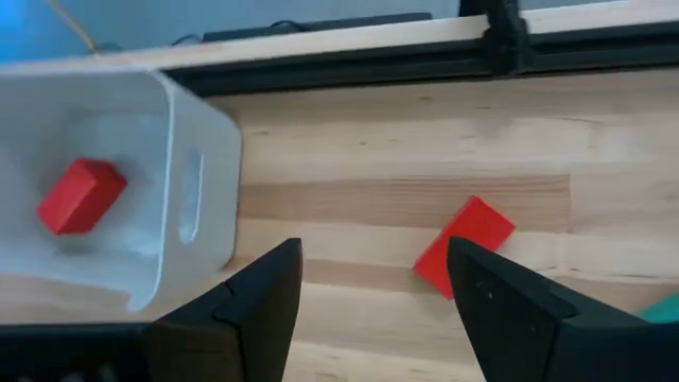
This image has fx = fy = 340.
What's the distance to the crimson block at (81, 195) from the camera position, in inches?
10.6 inches.
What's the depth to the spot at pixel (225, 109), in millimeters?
280 millimeters.
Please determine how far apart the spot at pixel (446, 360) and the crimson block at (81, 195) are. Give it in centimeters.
30.1 centimeters.
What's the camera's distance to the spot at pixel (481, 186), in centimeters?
23.1 centimeters.
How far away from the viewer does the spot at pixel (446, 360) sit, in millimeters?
231 millimeters.
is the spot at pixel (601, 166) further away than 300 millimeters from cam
No.
